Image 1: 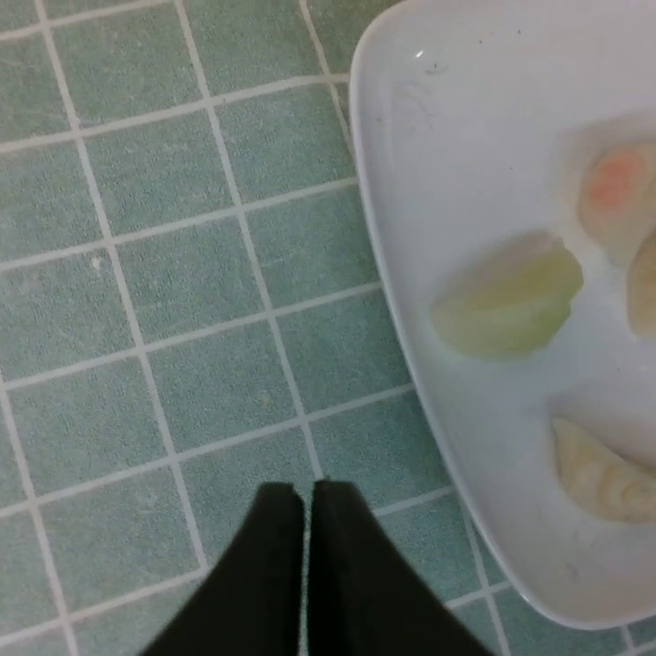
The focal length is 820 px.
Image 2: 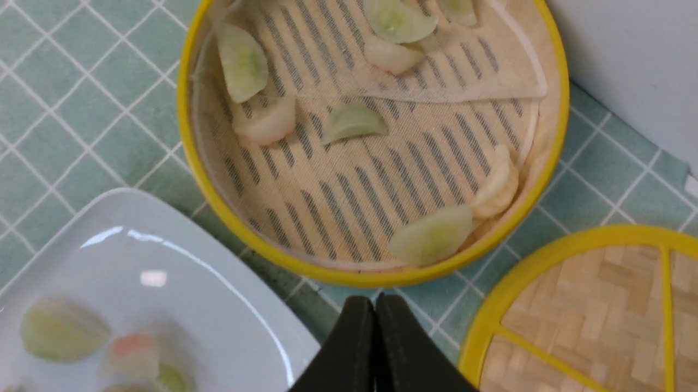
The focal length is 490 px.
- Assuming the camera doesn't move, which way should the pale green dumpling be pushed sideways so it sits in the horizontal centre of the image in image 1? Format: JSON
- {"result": "left"}
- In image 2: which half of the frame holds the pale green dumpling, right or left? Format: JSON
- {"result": "left"}
